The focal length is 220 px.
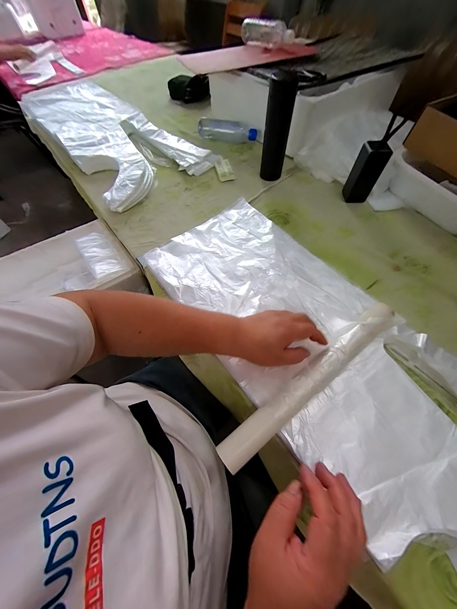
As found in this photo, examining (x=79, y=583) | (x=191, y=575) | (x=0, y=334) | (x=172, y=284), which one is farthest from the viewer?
(x=172, y=284)

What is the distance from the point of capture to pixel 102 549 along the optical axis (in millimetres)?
166

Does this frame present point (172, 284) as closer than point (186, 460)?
No

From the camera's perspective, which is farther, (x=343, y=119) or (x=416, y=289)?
(x=343, y=119)

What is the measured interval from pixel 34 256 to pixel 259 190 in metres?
0.665

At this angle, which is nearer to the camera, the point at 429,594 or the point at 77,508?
the point at 77,508

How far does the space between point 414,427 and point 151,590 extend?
0.371m

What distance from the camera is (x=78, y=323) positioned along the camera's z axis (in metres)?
0.260

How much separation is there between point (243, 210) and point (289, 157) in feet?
0.856

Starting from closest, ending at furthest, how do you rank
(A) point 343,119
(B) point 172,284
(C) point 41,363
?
(C) point 41,363
(B) point 172,284
(A) point 343,119

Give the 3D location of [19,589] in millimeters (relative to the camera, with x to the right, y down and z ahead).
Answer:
(-117, 160, 125)

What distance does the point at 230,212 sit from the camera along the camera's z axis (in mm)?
573

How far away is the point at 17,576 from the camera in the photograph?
128mm

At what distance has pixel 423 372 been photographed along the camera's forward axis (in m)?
0.376

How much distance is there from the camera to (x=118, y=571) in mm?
166

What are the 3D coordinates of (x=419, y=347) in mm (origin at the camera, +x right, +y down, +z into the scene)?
(324, 73, 378)

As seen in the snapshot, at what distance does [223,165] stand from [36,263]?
61.7 centimetres

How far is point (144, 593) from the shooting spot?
6.62 inches

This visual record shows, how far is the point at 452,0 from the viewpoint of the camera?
987 mm

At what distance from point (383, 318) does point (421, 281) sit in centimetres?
19.6

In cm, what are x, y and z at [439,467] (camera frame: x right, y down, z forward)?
(28.9, 22.3, 30.5)

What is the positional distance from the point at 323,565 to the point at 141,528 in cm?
15.8

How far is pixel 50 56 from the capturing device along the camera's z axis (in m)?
1.337
